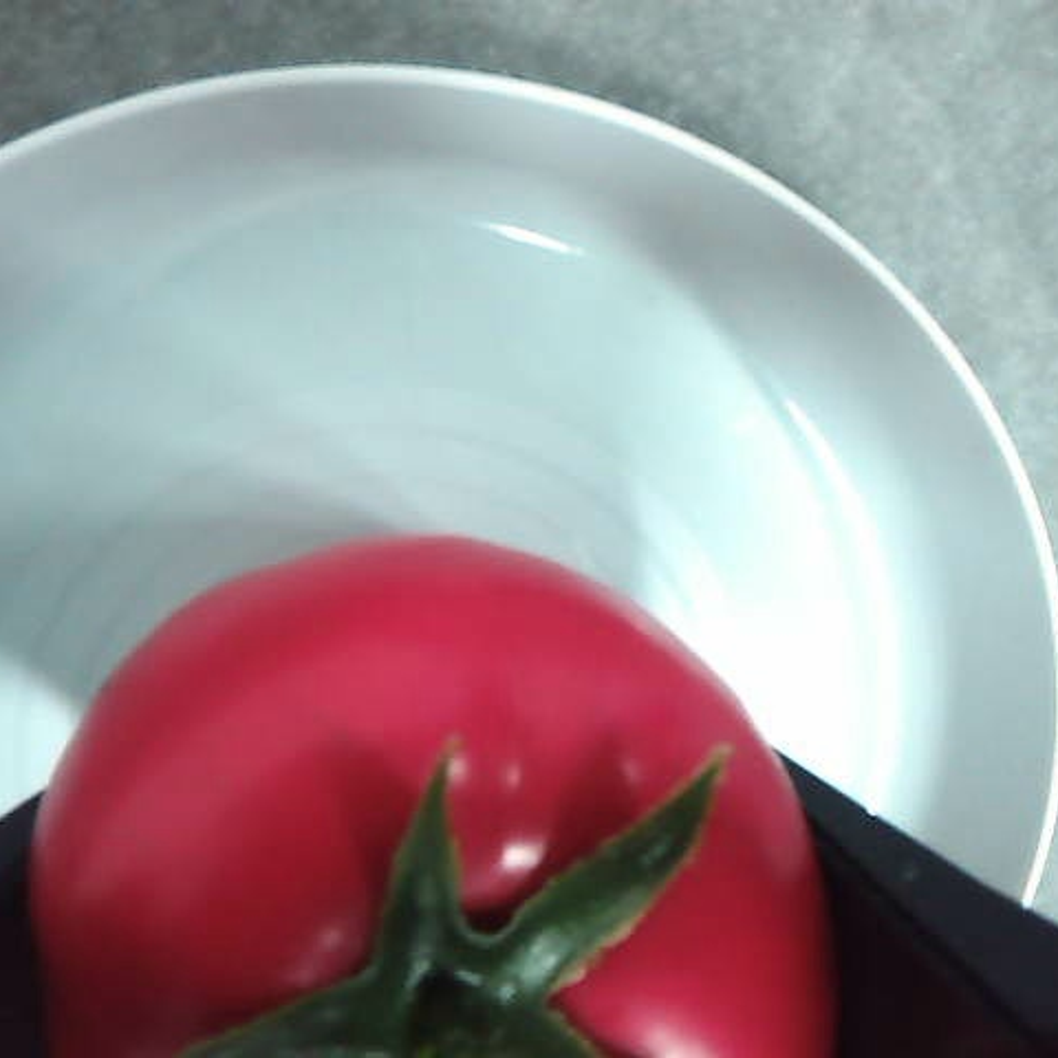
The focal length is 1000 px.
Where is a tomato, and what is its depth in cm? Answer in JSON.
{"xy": [239, 781], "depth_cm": 7.5}
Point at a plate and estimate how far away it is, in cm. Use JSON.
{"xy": [230, 325], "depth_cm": 12.7}
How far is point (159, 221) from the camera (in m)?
0.119
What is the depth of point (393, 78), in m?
0.109
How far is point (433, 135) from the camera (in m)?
0.116
